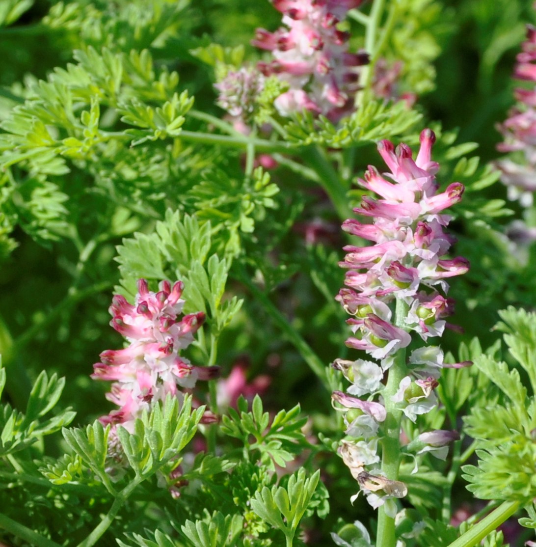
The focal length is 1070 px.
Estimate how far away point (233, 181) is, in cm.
13.6
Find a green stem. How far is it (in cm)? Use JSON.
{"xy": [289, 331], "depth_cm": 13.3}
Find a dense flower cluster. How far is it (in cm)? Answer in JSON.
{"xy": [376, 296], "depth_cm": 10.7}
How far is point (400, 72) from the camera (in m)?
0.169
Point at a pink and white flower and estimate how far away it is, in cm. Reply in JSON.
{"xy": [149, 353], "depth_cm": 11.2}
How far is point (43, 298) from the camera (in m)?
0.165
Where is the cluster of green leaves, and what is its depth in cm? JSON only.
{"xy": [354, 125], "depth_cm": 12.6}
